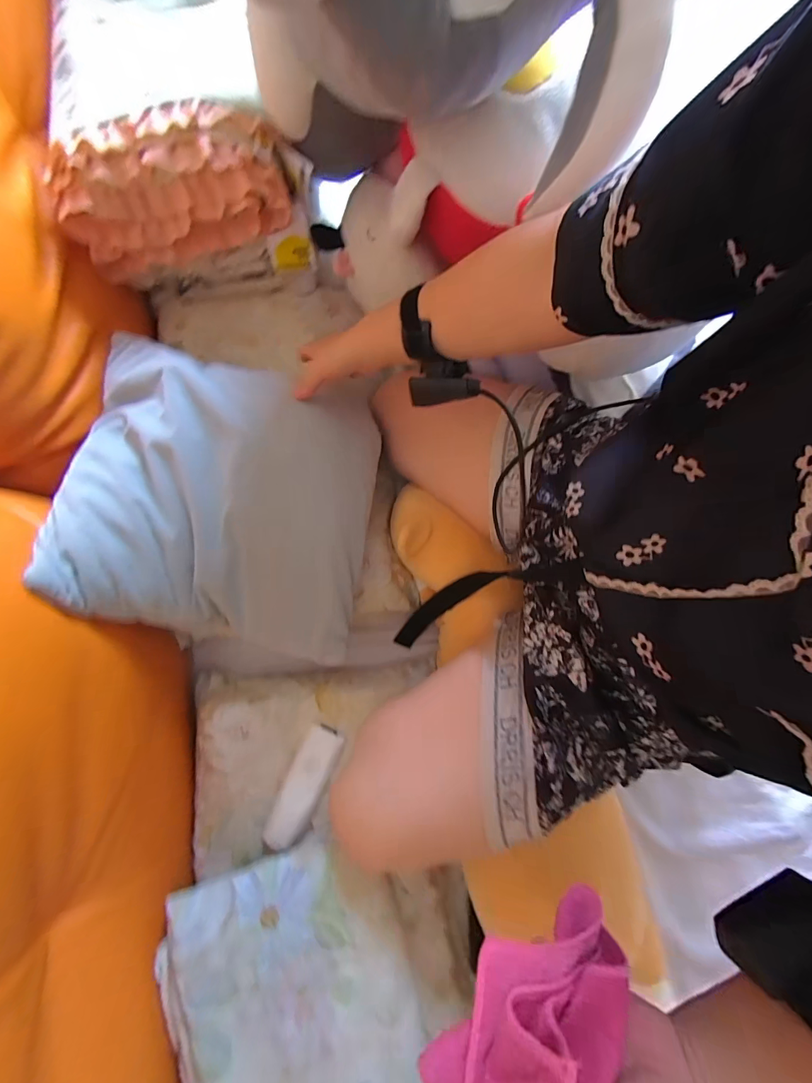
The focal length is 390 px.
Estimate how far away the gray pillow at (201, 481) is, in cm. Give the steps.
Endpoints: (60, 483), (363, 564)
Real span ≈ 40.3 cm
Span in pixels = √((363 − 60)² + (564 − 483)²) = 314 px
Distance from the camera = focal length × real span ÷ span in pixels = 390 × 40.3 ÷ 314 = 50.1 cm
